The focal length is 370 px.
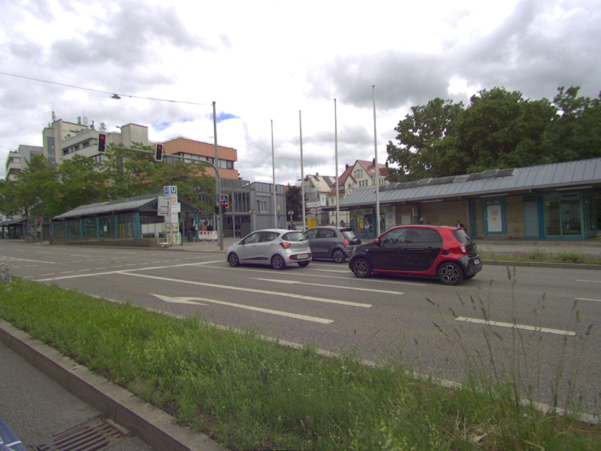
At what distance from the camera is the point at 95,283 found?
418 inches

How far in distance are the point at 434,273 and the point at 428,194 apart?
21.1m

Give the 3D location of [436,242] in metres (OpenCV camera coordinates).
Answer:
(3.52, 0.44, 9.94)

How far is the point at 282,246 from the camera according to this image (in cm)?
1354

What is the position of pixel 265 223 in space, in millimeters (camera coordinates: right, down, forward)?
(-5726, -254, 59844)

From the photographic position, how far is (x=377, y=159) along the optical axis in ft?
61.0

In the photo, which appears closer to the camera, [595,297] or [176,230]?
[595,297]

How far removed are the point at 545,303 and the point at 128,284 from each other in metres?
9.86

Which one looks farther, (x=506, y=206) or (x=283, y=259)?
(x=506, y=206)

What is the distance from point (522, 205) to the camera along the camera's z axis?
81.6ft

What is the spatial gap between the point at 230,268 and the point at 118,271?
13.7 feet

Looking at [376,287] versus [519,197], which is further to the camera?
[519,197]

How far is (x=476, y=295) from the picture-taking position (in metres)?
8.21

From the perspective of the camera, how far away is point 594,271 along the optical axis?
12.1 meters

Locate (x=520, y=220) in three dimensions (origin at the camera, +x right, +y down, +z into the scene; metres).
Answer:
(14.11, -0.34, 25.02)

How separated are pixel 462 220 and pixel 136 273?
22583mm

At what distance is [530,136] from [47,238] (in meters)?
65.1

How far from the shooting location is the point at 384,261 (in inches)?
418

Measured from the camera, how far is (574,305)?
702cm

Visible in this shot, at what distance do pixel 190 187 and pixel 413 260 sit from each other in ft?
122

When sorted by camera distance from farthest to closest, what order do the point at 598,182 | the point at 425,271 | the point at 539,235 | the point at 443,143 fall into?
the point at 443,143, the point at 539,235, the point at 598,182, the point at 425,271

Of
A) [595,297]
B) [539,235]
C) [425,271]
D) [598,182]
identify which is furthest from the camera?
[539,235]

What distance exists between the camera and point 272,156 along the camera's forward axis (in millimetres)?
23848
